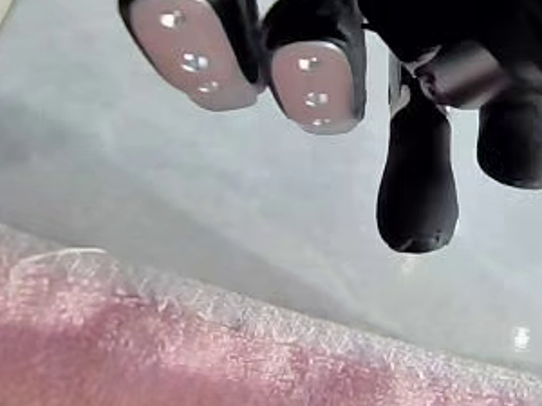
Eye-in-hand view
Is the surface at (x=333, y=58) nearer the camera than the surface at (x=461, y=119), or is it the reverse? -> the surface at (x=333, y=58)
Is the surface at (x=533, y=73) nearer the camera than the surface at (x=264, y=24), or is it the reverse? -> the surface at (x=533, y=73)
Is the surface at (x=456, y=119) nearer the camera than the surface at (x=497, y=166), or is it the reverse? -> the surface at (x=497, y=166)
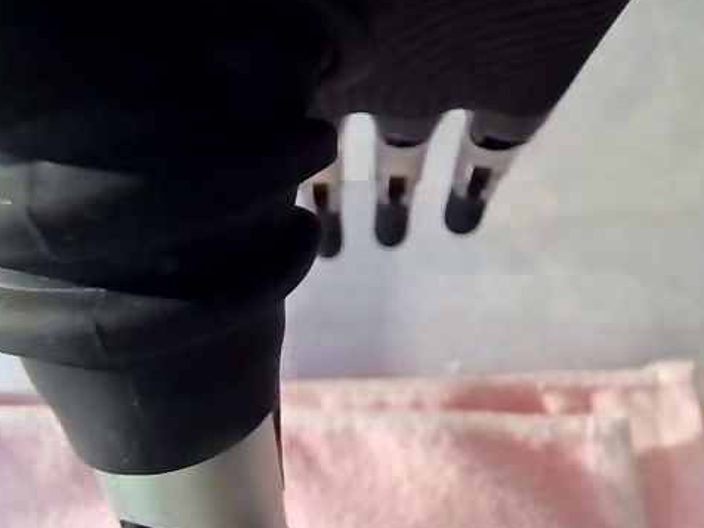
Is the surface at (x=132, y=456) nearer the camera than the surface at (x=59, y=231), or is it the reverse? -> the surface at (x=59, y=231)
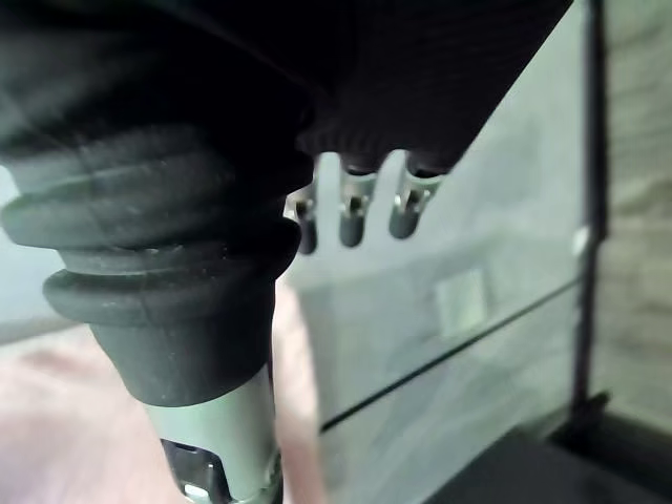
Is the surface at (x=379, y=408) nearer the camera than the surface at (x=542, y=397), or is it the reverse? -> the surface at (x=379, y=408)
